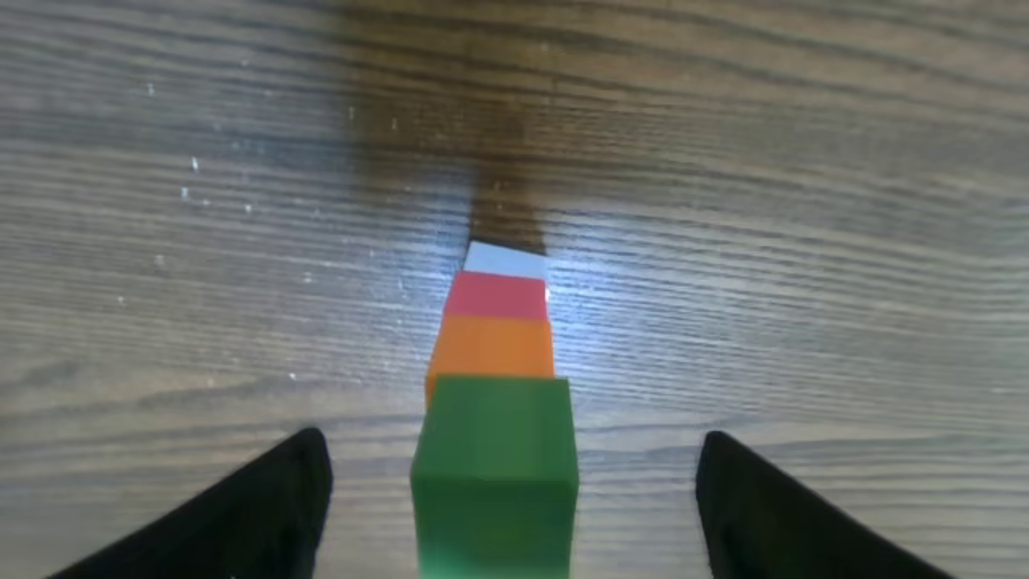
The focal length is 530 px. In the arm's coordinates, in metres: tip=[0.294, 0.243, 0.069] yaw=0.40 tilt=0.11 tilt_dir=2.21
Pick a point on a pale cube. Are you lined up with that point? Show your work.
Pale cube: at (507, 259)
Spot straight below the gripper: (513, 456)
Offset right in the image ≈ -0.006 m
Offset up in the image ≈ 0.012 m
Image right, in the arm's axes = (cos(yaw), sin(yaw)) = (cos(0.40), sin(0.40)) = (0.921, 0.389)
Image up, in the arm's axes = (-sin(yaw), cos(yaw)) = (-0.389, 0.921)
Move = offset right × image right + offset up × image up = -0.006 × (0.921, 0.389) + 0.012 × (-0.389, 0.921) = (-0.010, 0.009) m
Target = tip + move = (0.294, 0.243) + (-0.010, 0.009) = (0.284, 0.252) m
Distance to move = √((-0.010)² + 0.009²) = 0.013 m
Lined up (within 0.02 m)? 0.013 < 0.02, so yes
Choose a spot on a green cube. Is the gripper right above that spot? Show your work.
Green cube: at (496, 459)
Spot straight below the gripper: (513, 456)
Offset right in the image ≈ -0.003 m
Offset up in the image ≈ 0.006 m
Image right, in the arm's axes = (cos(yaw), sin(yaw)) = (cos(0.40), sin(0.40)) = (0.921, 0.389)
Image up, in the arm's axes = (-sin(yaw), cos(yaw)) = (-0.389, 0.921)
Move = offset right × image right + offset up × image up = -0.003 × (0.921, 0.389) + 0.006 × (-0.389, 0.921) = (-0.005, 0.004) m
Target = tip + move = (0.294, 0.243) + (-0.005, 0.004) = (0.289, 0.247) m
Distance to move = √((-0.005)² + 0.004²) = 0.006 m
Lined up (within 0.02 m)? 0.006 < 0.02, so yes
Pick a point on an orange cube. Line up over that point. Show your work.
Orange cube: at (496, 346)
Spot straight below the gripper: (513, 456)
Offset right in the image ≈ -0.005 m
Offset up in the image ≈ 0.010 m
Image right, in the arm's axes = (cos(yaw), sin(yaw)) = (cos(0.40), sin(0.40)) = (0.921, 0.389)
Image up, in the arm's axes = (-sin(yaw), cos(yaw)) = (-0.389, 0.921)
Move = offset right × image right + offset up × image up = -0.005 × (0.921, 0.389) + 0.010 × (-0.389, 0.921) = (-0.008, 0.007) m
Target = tip + move = (0.294, 0.243) + (-0.008, 0.007) = (0.286, 0.250) m
Distance to move = √((-0.008)² + 0.007²) = 0.011 m
Lined up before moving (within 0.02 m)? 0.011 < 0.02, so yes
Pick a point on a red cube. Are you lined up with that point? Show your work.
Red cube: at (500, 298)
Spot straight below the gripper: (513, 456)
Offset right in the image ≈ -0.005 m
Offset up in the image ≈ 0.013 m
Image right, in the arm's axes = (cos(yaw), sin(yaw)) = (cos(0.40), sin(0.40)) = (0.921, 0.389)
Image up, in the arm's axes = (-sin(yaw), cos(yaw)) = (-0.389, 0.921)
Move = offset right × image right + offset up × image up = -0.005 × (0.921, 0.389) + 0.013 × (-0.389, 0.921) = (-0.010, 0.010) m
Target = tip + move = (0.294, 0.243) + (-0.010, 0.010) = (0.284, 0.253) m
Distance to move = √((-0.010)² + 0.010²) = 0.014 m
Lined up (within 0.02 m)? 0.014 < 0.02, so yes
